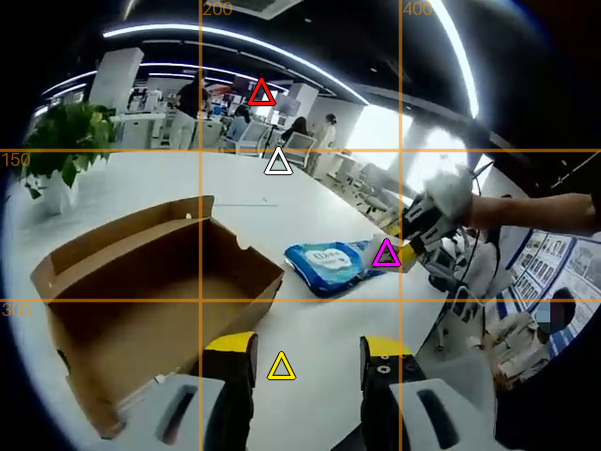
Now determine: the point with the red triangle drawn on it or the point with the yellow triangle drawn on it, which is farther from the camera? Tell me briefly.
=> The point with the red triangle drawn on it is the farther one.
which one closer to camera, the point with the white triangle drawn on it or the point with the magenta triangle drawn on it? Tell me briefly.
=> The closer one is the point with the magenta triangle drawn on it.
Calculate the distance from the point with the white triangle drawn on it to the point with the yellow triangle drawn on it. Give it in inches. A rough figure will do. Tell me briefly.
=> I get 122 inches.
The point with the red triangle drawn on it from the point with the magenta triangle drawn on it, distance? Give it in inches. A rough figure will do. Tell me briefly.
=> approx 130 inches
